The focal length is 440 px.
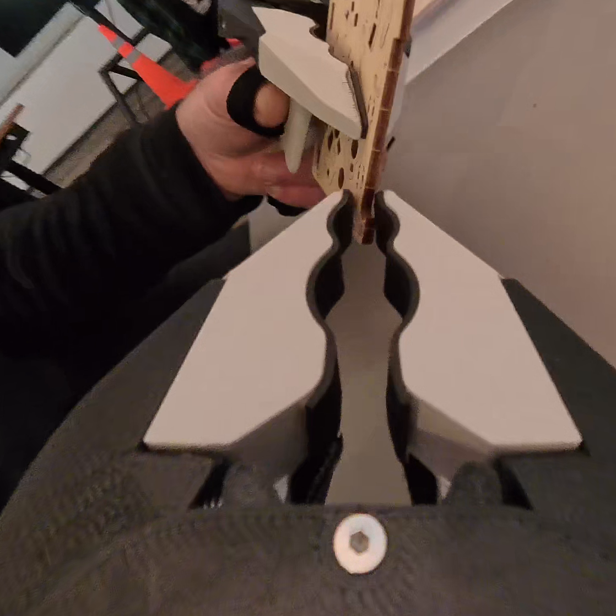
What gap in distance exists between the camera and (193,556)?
0.182 ft

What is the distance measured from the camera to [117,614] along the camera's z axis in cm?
5.3

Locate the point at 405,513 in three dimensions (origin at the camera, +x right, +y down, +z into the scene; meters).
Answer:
(0.012, 0.023, 0.056)

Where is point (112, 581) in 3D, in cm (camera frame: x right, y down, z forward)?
(-1.9, 2.7, 5.5)

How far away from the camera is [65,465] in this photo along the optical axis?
70 mm

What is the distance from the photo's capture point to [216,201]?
12.48 inches

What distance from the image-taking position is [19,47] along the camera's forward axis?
3.23 meters

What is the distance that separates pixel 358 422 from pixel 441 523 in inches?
7.34

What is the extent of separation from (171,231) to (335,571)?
12.25 inches

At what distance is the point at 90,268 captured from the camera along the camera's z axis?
14.12 inches

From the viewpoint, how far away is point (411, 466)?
0.21 m

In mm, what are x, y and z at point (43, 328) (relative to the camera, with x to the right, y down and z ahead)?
(-203, 9, 387)

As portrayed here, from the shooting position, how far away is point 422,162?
289 mm

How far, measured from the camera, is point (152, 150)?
0.30 meters
